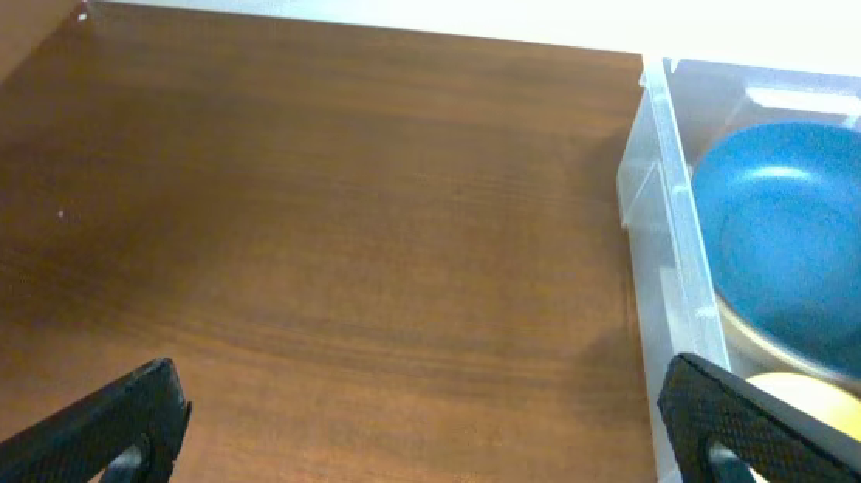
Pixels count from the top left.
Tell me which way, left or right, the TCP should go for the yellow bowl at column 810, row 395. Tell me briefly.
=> Right.
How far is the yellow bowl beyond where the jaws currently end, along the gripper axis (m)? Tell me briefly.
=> The yellow bowl: 0.15 m.
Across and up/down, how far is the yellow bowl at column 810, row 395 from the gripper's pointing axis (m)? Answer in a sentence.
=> It's 0.23 m to the right and 0.16 m down.
